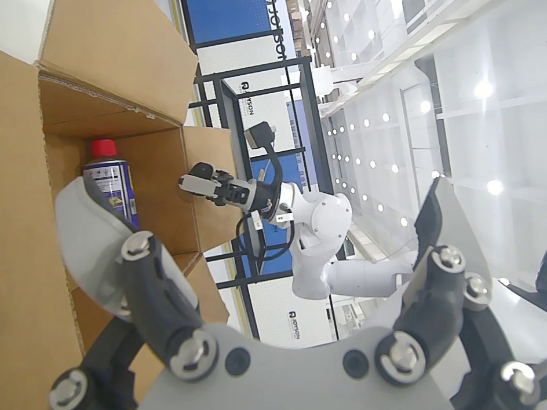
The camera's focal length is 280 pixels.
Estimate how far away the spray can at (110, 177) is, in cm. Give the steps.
Real size ≈ 13.8 cm
Endpoints: (91, 146), (137, 220)
Size in pixels = √((137 - 91)² + (220 - 146)²) = 87 px
Depth = focal length · real size / size in pixels = 280 · 13.8 / 87 = 44.4 cm
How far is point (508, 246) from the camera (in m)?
4.234
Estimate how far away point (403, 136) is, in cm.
585.5
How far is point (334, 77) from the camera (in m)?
6.035
